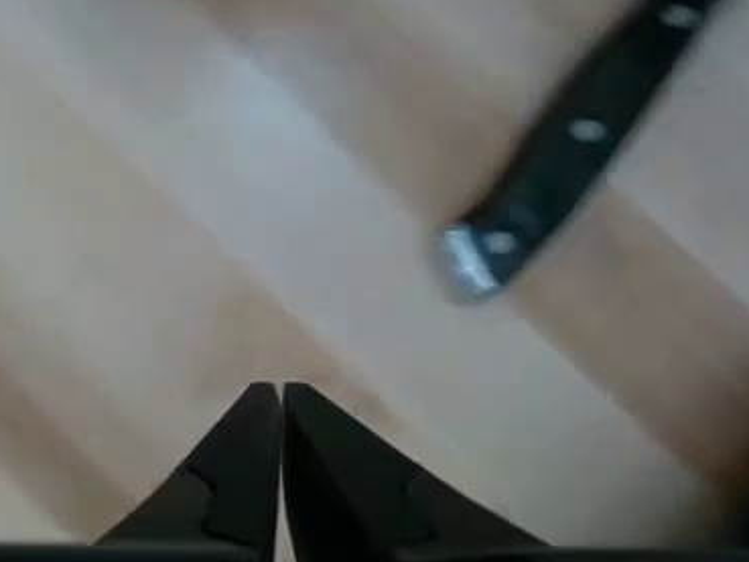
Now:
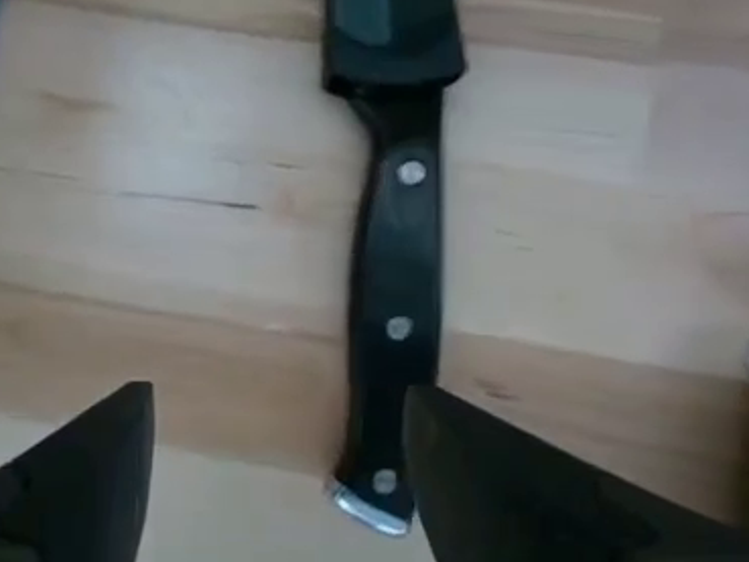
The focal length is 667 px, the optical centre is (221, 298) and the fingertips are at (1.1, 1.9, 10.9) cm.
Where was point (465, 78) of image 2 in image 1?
out of view
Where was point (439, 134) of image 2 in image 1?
[706, 19]
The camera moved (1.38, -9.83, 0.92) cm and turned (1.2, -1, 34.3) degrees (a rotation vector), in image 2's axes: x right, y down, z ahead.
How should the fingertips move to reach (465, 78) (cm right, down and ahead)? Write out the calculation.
Match in image 1: out of view, so can't triangulate
Depth by eye ≈ 17.2 cm
Right of the camera = (x - centre x) * depth / focal length = (465 - 221) * 17.2 / 667 = 6.3 cm
Down from the camera = (y - centre y) * depth / focal length = (78 - 298) * 17.2 / 667 = -5.7 cm
Offset = (right, down, depth) - fingertips = (6.3, -5.7, 17.2) - (1.1, 1.9, 10.9) = (5.2, -7.6, 6.3) cm
Would closing now pinch that exact spot? no
